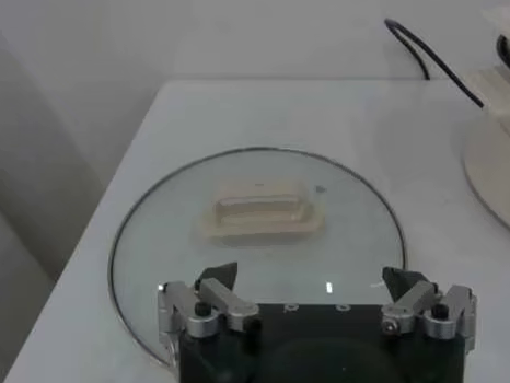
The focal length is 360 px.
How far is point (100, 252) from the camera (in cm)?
32.6
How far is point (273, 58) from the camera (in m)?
0.565
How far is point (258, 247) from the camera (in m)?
0.332
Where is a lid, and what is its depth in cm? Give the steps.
Pixel: (271, 209)
Opposite edges: (109, 281), (387, 205)
Apparent span = sqrt((387 - 109)^2 + (281 - 205)^2) = 288 px
Real span ≈ 27.0 cm
Distance from the camera = focal length * real span / apparent span = 360 * 27.0 / 288 = 33.8 cm
